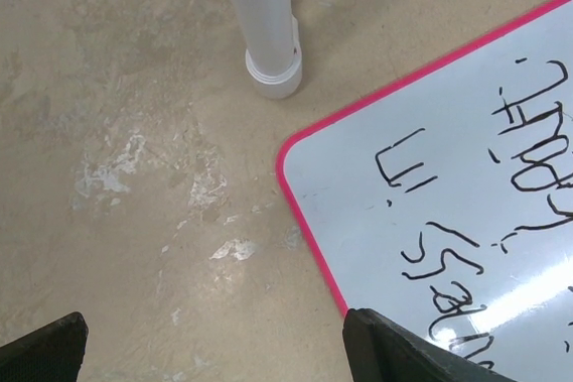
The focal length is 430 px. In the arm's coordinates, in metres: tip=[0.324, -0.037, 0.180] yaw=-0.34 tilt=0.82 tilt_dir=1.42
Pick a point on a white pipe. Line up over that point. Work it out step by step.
White pipe: pixel (266, 20)
Going straight down, the gripper lands at: (277, 270)
Gap right in the image ≈ 0.007 m (measured parallel to the ground, though from here the point appears left of the landing spot)
Gap up in the image ≈ 0.121 m
Image right, in the arm's axes = (cos(yaw), sin(yaw)) = (cos(-0.34), sin(-0.34)) = (0.943, -0.333)
Image up, in the arm's axes = (-sin(yaw), cos(yaw)) = (0.333, 0.943)
Move = gap right * image right + gap up * image up = 0.007 * (0.943, -0.333) + 0.121 * (0.333, 0.943) = (0.047, 0.112) m
Target = tip + move = (0.324, -0.037) + (0.047, 0.112) = (0.371, 0.075) m
Length of the move = sqrt(0.047^2 + 0.112^2) = 0.121 m
Lined up to begin with (within 0.02 m)? 0.121 >= 0.02, so no
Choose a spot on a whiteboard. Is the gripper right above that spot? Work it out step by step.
Whiteboard: pixel (474, 185)
Going straight down, the gripper lands at: (277, 270)
Gap right in the image ≈ 0.131 m
Gap up in the image ≈ 0.060 m
Image right, in the arm's axes = (cos(yaw), sin(yaw)) = (cos(-0.34), sin(-0.34)) = (0.943, -0.333)
Image up, in the arm's axes = (-sin(yaw), cos(yaw)) = (0.333, 0.943)
Move = gap right * image right + gap up * image up = 0.131 * (0.943, -0.333) + 0.060 * (0.333, 0.943) = (0.144, 0.013) m
Target = tip + move = (0.324, -0.037) + (0.144, 0.013) = (0.468, -0.024) m
Length of the move = sqrt(0.144^2 + 0.013^2) = 0.145 m
Lined up (within 0.02 m)? 0.145 >= 0.02, so no
